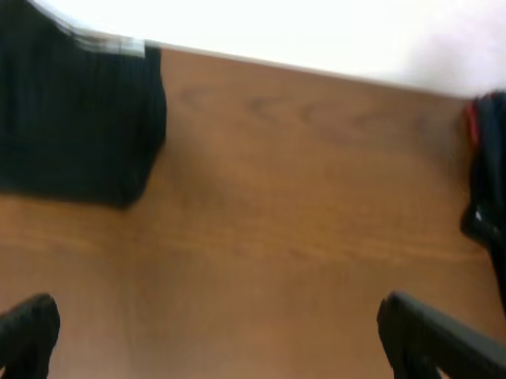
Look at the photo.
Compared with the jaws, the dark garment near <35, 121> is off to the left.
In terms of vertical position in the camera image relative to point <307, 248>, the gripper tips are further down.
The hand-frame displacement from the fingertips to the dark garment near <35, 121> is 9.1 inches left, 1.5 inches down and 13.8 inches forward.
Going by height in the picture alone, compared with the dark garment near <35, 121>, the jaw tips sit lower.
